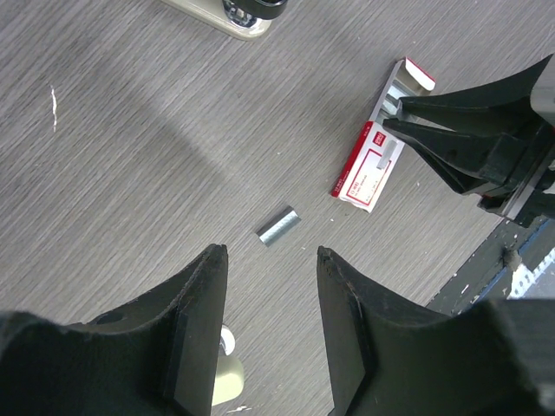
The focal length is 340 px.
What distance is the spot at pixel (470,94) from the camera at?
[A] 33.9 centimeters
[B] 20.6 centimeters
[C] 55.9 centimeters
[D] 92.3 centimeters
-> [B] 20.6 centimeters
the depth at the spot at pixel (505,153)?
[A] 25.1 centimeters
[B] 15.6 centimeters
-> [B] 15.6 centimeters
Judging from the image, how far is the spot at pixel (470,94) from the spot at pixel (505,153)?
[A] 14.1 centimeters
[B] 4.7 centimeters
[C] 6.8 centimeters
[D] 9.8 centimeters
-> [C] 6.8 centimeters
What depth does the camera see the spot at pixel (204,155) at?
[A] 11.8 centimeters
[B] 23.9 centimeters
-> [B] 23.9 centimeters
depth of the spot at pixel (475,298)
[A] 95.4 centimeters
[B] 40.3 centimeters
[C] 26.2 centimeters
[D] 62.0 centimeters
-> [B] 40.3 centimeters
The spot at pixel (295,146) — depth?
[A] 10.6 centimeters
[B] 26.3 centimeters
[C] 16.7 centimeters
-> [B] 26.3 centimeters
